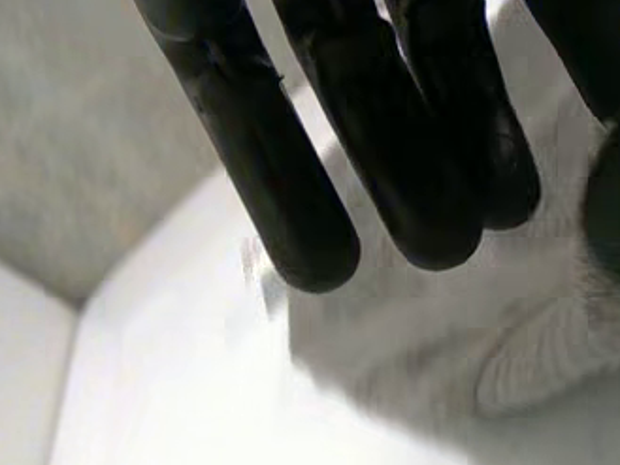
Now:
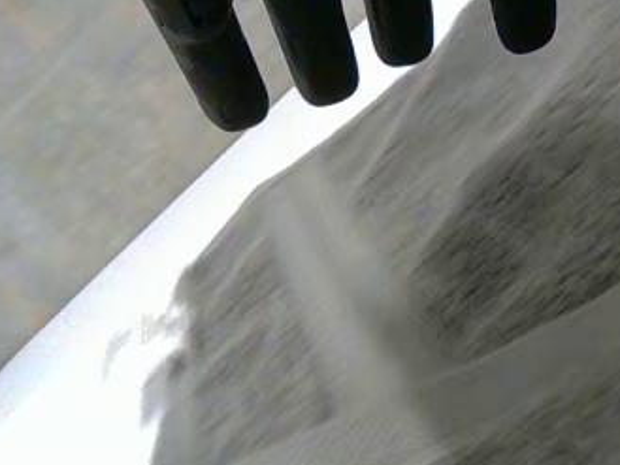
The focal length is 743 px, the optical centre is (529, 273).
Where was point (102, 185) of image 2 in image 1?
[187, 126]
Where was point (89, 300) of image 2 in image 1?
[179, 223]
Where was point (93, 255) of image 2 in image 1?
[178, 185]
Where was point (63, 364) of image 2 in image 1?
[168, 273]
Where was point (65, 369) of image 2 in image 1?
[170, 278]
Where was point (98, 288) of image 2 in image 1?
[186, 214]
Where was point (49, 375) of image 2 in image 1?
[156, 282]
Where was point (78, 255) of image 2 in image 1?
[166, 185]
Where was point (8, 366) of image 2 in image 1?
[111, 276]
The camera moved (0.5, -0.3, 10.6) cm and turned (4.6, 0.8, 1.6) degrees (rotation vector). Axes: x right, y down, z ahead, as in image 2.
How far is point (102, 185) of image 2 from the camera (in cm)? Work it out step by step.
Same point in image 1: (187, 126)
Lens distortion: small
With the camera's turn undone = (187, 126) rotated by (-4.6, -0.8, -1.6) degrees = (175, 196)
Parallax in x = 175 - 102 = 73 px
Pixels from centre = 175 - 529 = -354 px
Depth = (focal length * move right - pixels from centre * move ahead) / parallax = (743 * 0.5 - (-354) * 10.6) / 73 = (371.5 - (-3752.4)) / 73 = 4123.9 / 73 = 56.5 cm
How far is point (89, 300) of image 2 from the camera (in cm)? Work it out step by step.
Same point in image 1: (179, 223)
Lens distortion: small
With the camera's turn undone = (179, 223) rotated by (-4.6, -0.8, -1.6) degrees = (166, 293)
Parallax in x = 166 - 89 = 77 px
Pixels from centre = 166 - 529 = -363 px
Depth = (focal length * move right - pixels from centre * move ahead) / parallax = (743 * 0.5 - (-363) * 10.6) / 77 = (371.5 - (-3847.8)) / 77 = 4219.3 / 77 = 54.8 cm
